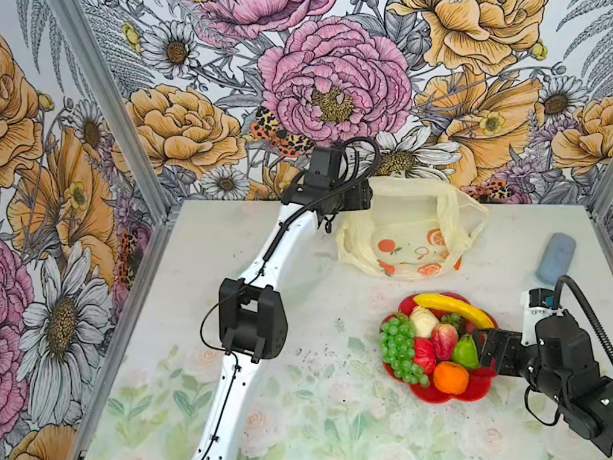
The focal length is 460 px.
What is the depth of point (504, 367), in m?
0.725
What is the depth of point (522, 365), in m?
0.704
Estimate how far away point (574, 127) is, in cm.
109.3
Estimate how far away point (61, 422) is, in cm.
86.4
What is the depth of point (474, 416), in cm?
88.6
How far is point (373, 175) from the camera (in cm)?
120.3
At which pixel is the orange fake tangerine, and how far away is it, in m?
(449, 376), 0.876 m
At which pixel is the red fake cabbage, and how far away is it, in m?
(425, 355), 0.894 m
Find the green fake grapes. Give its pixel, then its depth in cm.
(397, 334), 89.0 cm
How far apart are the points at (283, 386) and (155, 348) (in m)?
0.292
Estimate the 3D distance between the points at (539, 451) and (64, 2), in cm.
120.2
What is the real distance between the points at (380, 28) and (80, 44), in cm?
58.9
